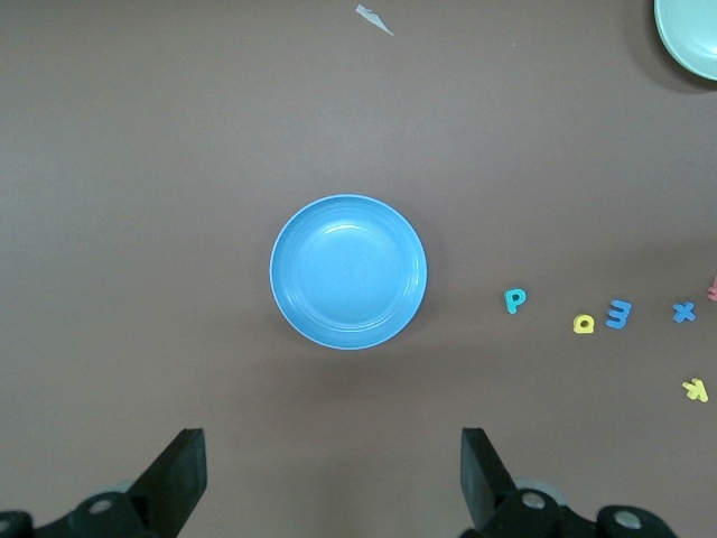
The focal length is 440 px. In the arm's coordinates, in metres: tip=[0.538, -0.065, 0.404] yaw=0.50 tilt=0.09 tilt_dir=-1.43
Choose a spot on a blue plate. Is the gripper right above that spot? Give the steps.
Blue plate: at (347, 271)
Spot straight below the gripper: (364, 267)
Offset right in the picture ~ -0.021 m
Offset up in the picture ~ -0.005 m
Picture right, in the arm's axes = (cos(yaw), sin(yaw)) = (cos(0.50), sin(0.50)) = (0.878, 0.479)
Picture up, in the arm's axes = (-sin(yaw), cos(yaw)) = (-0.479, 0.878)
Move = offset right * picture right + offset up * picture up = -0.021 * (0.878, 0.479) + (-0.005) * (-0.479, 0.878) = (-0.016, -0.014) m
New position = tip + move = (0.538, -0.065) + (-0.016, -0.014) = (0.522, -0.079) m
Length of the move = sqrt((-0.016)**2 + (-0.014)**2) = 0.021 m
Lined up (within 0.02 m)? 0.021 >= 0.02, so no
